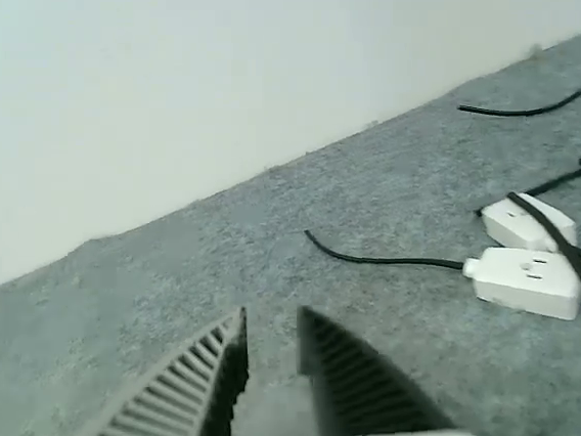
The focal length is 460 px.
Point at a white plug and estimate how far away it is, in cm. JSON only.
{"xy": [529, 280], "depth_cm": 23.6}
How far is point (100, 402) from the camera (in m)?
0.282
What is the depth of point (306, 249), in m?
0.346
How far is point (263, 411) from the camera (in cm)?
24.4
